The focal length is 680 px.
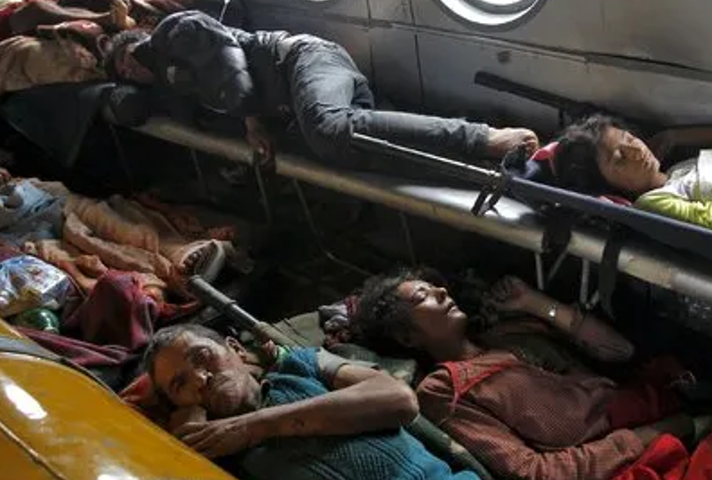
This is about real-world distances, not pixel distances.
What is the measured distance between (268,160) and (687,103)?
84.4 inches

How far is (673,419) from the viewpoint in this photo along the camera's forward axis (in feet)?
8.01

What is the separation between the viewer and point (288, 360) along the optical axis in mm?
2695

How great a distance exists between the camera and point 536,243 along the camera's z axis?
2.66 metres

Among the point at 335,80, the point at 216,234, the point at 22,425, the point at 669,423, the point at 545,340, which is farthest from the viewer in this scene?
the point at 216,234

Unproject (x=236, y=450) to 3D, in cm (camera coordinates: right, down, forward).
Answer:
(-39, 70, 236)

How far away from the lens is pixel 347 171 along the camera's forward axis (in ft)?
11.1

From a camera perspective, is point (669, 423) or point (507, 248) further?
point (507, 248)

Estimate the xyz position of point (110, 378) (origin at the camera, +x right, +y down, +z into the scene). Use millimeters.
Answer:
(-1112, 628, 3281)

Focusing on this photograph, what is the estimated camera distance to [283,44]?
3.88m

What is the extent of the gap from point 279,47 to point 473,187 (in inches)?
61.4

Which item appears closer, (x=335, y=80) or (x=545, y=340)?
(x=545, y=340)

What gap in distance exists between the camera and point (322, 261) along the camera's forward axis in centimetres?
442

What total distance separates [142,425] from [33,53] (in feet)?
13.6

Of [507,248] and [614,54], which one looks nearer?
[614,54]

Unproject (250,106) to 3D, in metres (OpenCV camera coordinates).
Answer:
(-0.59, -0.76, 3.90)

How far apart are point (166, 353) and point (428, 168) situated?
1.32 meters

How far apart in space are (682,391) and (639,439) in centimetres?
38

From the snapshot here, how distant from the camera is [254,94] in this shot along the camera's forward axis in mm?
3915

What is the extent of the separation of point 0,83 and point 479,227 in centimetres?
384

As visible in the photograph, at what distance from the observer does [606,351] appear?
9.17 ft

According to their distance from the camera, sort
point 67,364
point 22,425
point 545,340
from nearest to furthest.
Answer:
point 22,425 < point 67,364 < point 545,340

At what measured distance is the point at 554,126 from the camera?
3.41m
